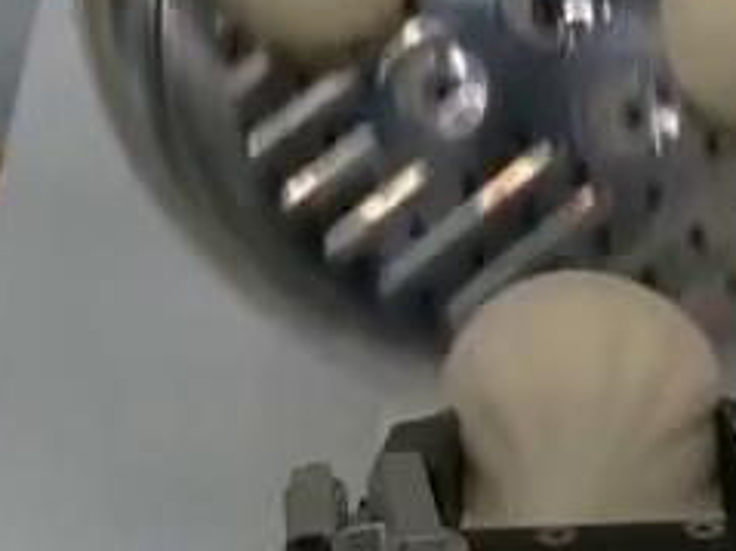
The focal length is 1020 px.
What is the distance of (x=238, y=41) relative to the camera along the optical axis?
382 mm

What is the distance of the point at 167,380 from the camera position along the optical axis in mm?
524

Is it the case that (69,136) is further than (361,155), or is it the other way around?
(69,136)

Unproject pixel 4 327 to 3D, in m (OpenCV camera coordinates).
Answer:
(-0.173, 0.024, 0.531)

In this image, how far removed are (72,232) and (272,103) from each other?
0.639 ft

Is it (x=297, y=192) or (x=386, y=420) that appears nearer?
(x=297, y=192)

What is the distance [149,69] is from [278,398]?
0.218 meters

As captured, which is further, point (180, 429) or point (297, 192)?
point (180, 429)

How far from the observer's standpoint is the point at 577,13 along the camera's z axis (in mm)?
375

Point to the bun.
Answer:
(580,395)

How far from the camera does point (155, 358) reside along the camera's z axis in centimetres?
52.5

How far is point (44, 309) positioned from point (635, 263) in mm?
305

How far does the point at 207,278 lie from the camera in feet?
1.738

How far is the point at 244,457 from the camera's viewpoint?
0.517 meters

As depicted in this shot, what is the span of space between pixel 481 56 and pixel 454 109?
23 mm

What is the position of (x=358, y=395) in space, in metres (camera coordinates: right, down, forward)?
(-0.002, 0.059, 0.517)

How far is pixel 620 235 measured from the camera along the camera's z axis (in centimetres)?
36.5

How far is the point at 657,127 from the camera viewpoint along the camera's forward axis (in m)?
0.368
